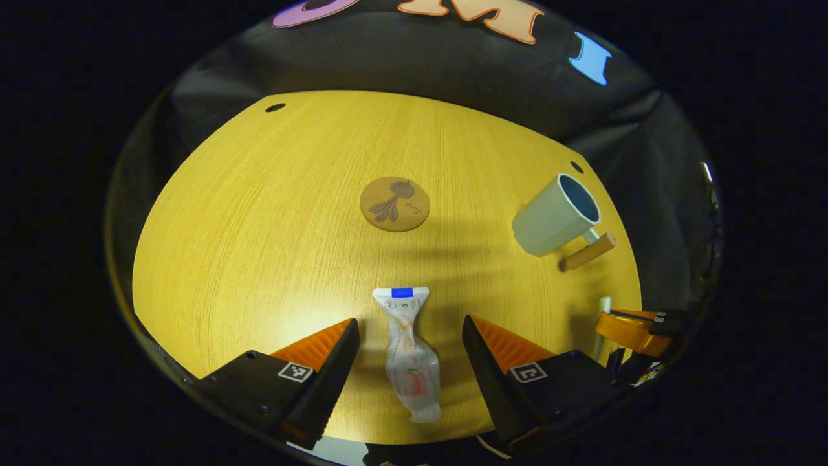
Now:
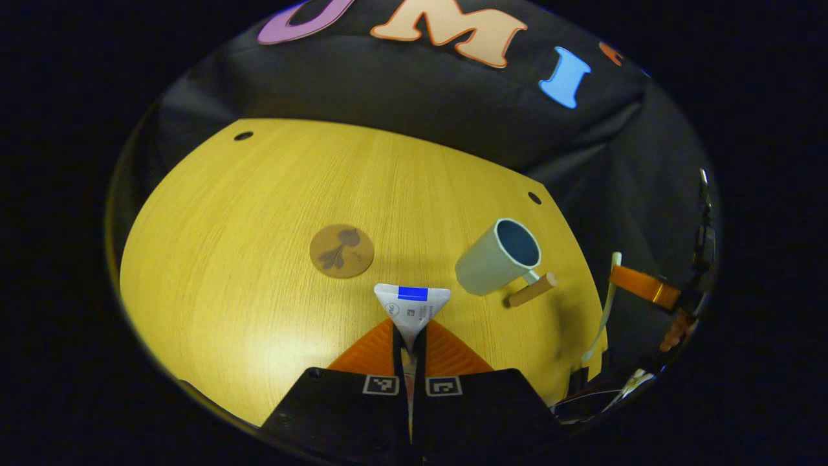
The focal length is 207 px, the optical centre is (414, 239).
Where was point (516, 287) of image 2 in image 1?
[572, 249]
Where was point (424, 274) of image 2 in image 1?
[481, 229]
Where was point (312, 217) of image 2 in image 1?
[360, 172]
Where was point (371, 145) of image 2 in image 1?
[412, 110]
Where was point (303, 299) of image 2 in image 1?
[352, 254]
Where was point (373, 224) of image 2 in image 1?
[426, 177]
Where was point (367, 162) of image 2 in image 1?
[410, 124]
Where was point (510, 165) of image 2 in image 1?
[550, 134]
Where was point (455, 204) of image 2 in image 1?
[504, 164]
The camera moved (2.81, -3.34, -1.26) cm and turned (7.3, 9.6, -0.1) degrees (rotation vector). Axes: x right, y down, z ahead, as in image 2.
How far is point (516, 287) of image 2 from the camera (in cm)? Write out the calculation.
Match in image 1: (572, 249)
Lens distortion: too large to triangulate
Estimated depth ≈ 29.8 cm
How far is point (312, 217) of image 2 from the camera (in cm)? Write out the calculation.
Match in image 1: (360, 172)
Lens distortion: too large to triangulate
Estimated depth ≈ 25.9 cm
